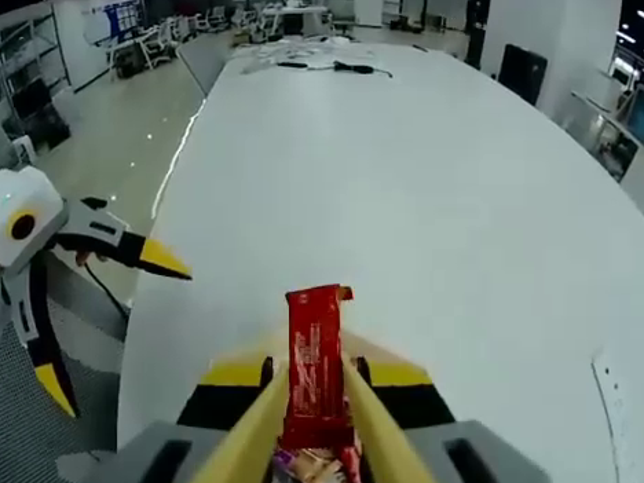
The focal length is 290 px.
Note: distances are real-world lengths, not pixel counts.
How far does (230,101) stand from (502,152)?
701 millimetres

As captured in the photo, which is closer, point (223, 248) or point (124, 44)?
point (223, 248)

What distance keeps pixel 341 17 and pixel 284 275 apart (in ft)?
20.077

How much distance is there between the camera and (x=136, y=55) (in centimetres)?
362.5

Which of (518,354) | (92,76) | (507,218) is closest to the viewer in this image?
(518,354)

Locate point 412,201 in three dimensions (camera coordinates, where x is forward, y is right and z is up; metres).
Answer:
(0.422, 0.137, 0.060)

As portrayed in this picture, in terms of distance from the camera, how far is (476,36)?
235.9 centimetres

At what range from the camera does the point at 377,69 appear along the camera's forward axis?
2.954ft

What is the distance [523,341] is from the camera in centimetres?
26.8

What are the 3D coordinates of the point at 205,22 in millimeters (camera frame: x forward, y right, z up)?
(4401, -2419, 4546)

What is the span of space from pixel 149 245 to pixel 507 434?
1.259 ft

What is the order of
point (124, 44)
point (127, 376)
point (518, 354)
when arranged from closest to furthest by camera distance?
point (127, 376), point (518, 354), point (124, 44)

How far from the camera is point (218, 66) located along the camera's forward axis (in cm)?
92.3

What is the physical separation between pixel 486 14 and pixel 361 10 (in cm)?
344.7

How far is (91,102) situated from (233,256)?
530.5cm

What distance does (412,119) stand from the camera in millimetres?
618

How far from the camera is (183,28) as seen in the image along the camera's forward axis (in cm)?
416.9

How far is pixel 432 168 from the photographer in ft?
1.585

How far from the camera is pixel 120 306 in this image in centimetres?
28.8

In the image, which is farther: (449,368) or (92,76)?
(92,76)

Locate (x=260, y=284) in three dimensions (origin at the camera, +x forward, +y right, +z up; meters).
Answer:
(0.326, -0.070, -0.049)

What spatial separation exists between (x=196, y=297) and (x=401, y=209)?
0.987 feet
